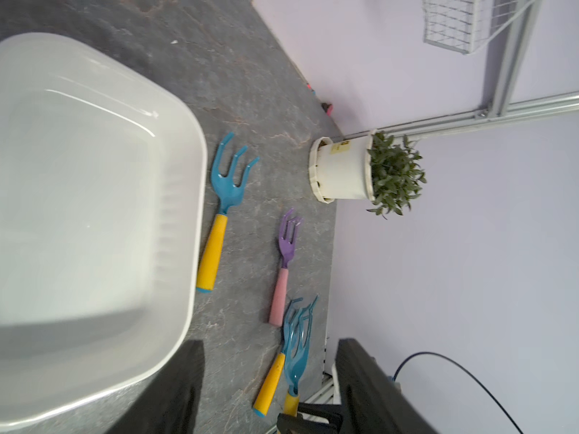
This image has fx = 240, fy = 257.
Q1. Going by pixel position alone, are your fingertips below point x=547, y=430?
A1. No

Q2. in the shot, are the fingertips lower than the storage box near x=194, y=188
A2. Yes

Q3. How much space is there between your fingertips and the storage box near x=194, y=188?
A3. Around 19.7 cm

